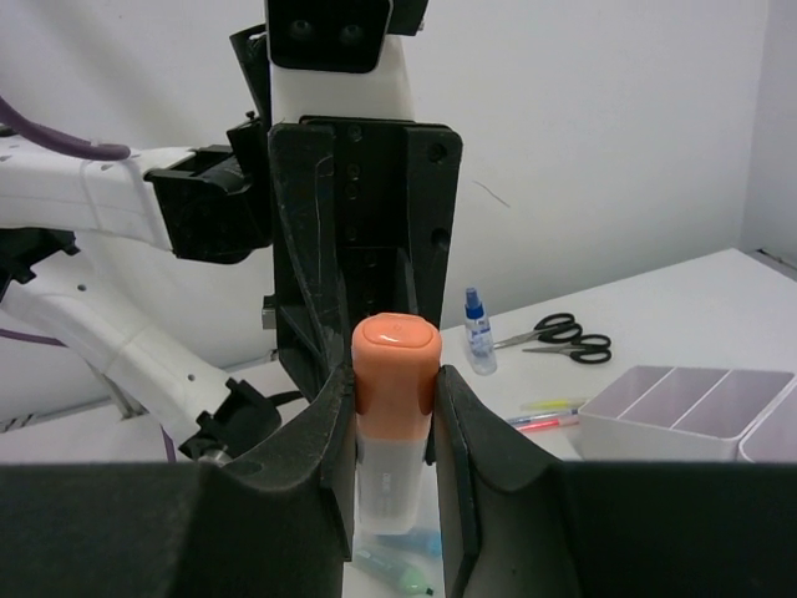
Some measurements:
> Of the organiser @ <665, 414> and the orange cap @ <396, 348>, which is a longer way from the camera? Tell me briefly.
The organiser, it's more distant.
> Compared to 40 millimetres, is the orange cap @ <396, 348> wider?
No.
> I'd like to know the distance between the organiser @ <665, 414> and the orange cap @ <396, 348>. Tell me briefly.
Around 420 millimetres.
